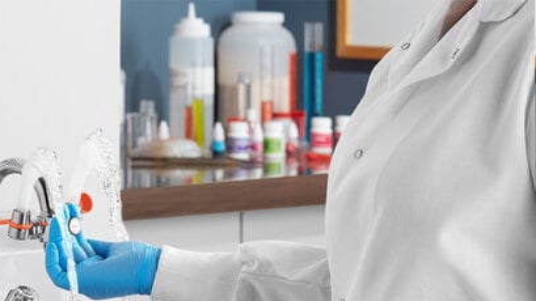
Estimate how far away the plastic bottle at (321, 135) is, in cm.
524.8
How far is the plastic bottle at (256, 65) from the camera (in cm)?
554.6
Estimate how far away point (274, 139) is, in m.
5.205
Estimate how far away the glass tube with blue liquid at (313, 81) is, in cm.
574.3
